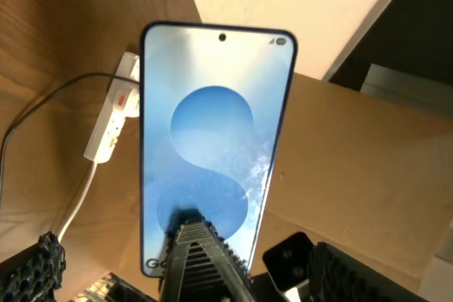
**Question:** Is the sign of range_to(the white adapter) minus range_to(the phone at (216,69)) positive or negative?
**Answer:** positive

**Question:** Suppose a depth-based mist overlay is applied to the picture. Which of the phone or the white adapter would be hidden less by the mist?
**Answer:** the phone

**Question:** Which way in the image should the phone be dragged so it ends up nearer the white adapter, right or left?
**Answer:** left

**Question:** If you numbered the phone and the white adapter from left to right, which would get number 1: the white adapter or the phone?
**Answer:** the white adapter

